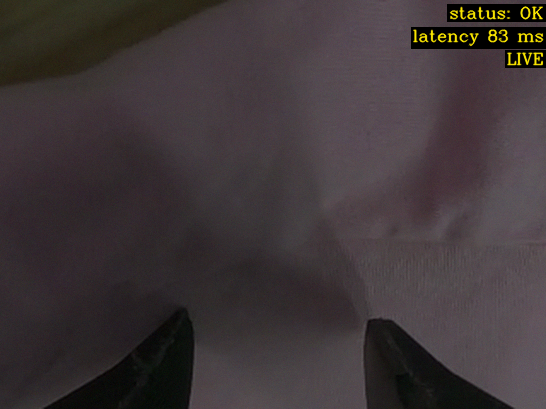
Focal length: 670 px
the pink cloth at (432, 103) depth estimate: 14 cm.
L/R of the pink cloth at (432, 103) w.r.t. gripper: Right.
